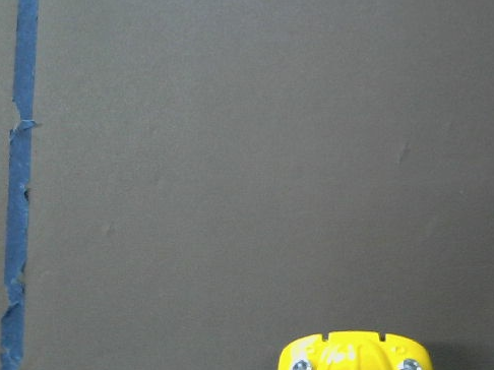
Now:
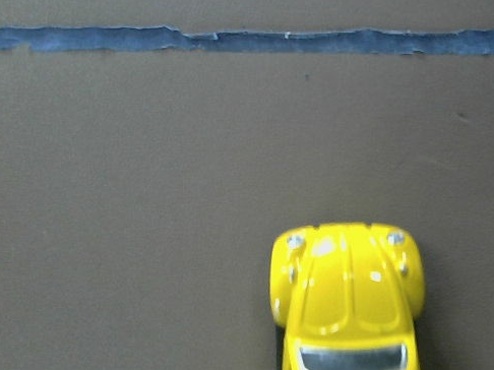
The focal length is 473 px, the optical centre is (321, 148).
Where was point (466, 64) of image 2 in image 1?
out of view
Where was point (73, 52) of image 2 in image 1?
out of view
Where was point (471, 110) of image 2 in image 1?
out of view
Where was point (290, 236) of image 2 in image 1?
moved
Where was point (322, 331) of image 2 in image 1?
out of view
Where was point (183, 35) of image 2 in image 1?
out of view
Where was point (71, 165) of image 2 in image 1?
out of view
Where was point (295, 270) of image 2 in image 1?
out of view
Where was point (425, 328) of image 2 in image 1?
out of view
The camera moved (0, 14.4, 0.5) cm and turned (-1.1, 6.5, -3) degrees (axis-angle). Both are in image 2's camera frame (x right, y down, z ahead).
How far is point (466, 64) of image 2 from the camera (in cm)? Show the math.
Same point in image 1: out of view, so can't triangulate
Estimated depth ≈ 17.4 cm
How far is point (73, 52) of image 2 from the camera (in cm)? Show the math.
Same point in image 1: out of view, so can't triangulate
Estimated depth ≈ 17.2 cm
